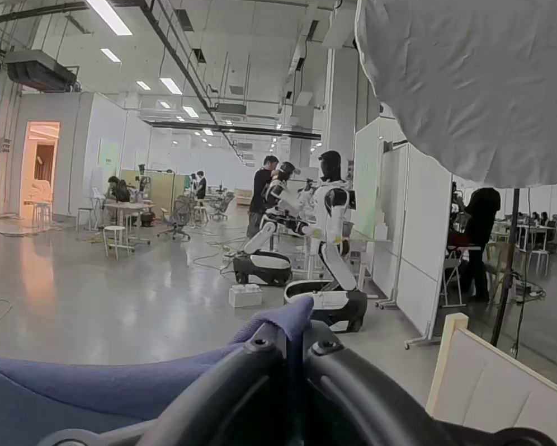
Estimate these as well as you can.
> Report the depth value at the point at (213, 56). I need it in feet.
Estimated at 22.3 feet.
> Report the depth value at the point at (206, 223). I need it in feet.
Estimated at 22.2 feet.
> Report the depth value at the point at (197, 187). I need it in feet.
Estimated at 21.7 feet.
